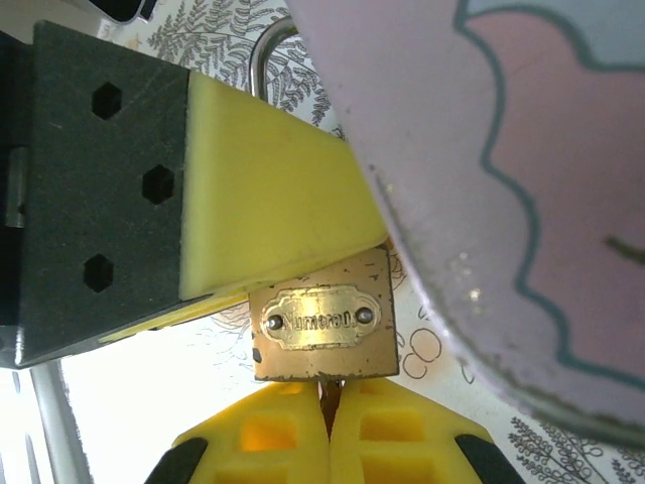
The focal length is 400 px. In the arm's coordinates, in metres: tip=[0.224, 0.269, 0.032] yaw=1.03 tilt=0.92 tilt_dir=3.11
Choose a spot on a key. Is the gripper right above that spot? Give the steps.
Key: at (325, 388)
Going straight down, the gripper lands at: (330, 391)
Error right in the picture: about 0.007 m
Error up in the picture: about 0.002 m
Picture right, in the arm's axes = (cos(yaw), sin(yaw)) = (cos(1.03), sin(1.03)) = (0.515, 0.857)
Picture up, in the arm's axes = (-sin(yaw), cos(yaw)) = (-0.857, 0.515)
Move = error right * picture right + error up * picture up = 0.007 * (0.515, 0.857) + 0.002 * (-0.857, 0.515) = (0.002, 0.007) m
New position = tip + move = (0.224, 0.269) + (0.002, 0.007) = (0.226, 0.276) m
Distance to move = sqrt(0.002^2 + 0.007^2) = 0.007 m
Lined up (within 0.02 m)? 0.007 < 0.02, so yes
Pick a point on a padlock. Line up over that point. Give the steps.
Padlock: at (323, 325)
Going straight down, the gripper lands at: (330, 391)
Error right in the picture: about 0.011 m
Error up in the picture: about 0.013 m
Picture right, in the arm's axes = (cos(yaw), sin(yaw)) = (cos(1.03), sin(1.03)) = (0.515, 0.857)
Picture up, in the arm's axes = (-sin(yaw), cos(yaw)) = (-0.857, 0.515)
Move = error right * picture right + error up * picture up = 0.011 * (0.515, 0.857) + 0.013 * (-0.857, 0.515) = (-0.005, 0.016) m
New position = tip + move = (0.224, 0.269) + (-0.005, 0.016) = (0.219, 0.285) m
Distance to move = sqrt((-0.005)^2 + 0.016^2) = 0.017 m
Lined up to begin with (within 0.02 m)? 0.017 < 0.02, so yes
